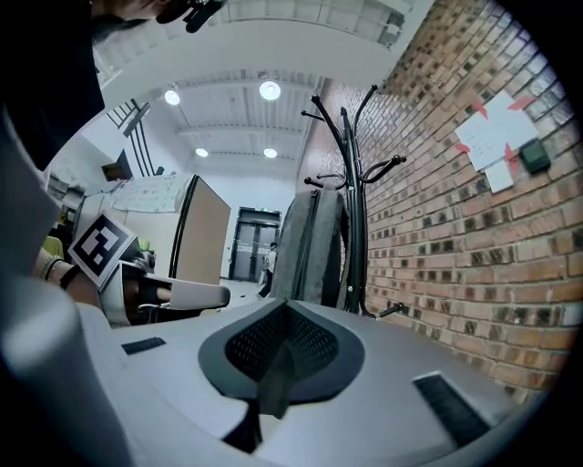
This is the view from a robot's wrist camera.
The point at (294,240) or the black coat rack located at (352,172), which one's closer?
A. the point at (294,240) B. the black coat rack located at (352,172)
A.
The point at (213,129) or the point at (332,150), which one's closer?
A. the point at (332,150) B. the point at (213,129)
A.
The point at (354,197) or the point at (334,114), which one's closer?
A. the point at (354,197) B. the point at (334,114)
A.
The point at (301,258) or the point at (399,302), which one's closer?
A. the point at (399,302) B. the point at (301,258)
B.
